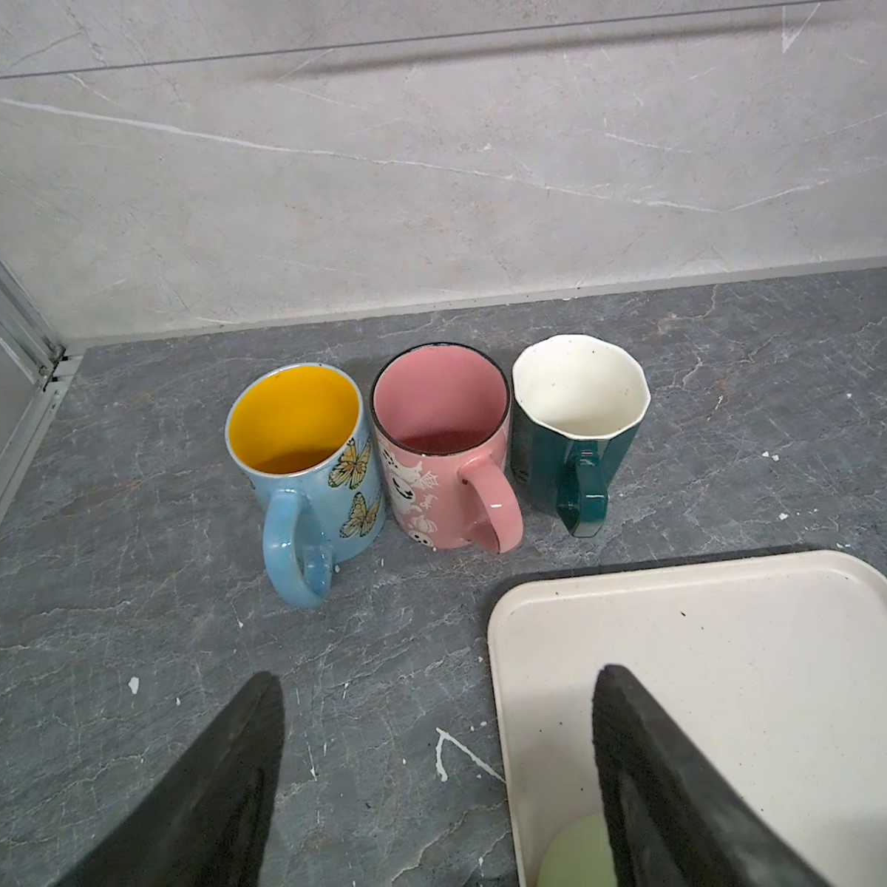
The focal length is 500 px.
(1) hey which is nearer the gripper tips, the blue handle at pixel (302,586) or the mug at pixel (298,429)?
Solution: blue handle
